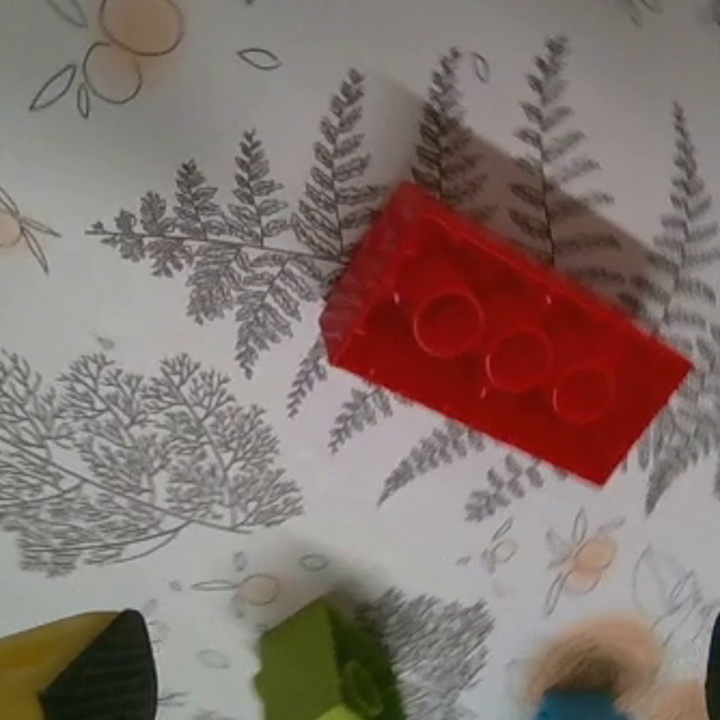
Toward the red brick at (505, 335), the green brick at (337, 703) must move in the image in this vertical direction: up.
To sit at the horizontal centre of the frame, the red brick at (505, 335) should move left.
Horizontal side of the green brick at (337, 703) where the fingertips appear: right
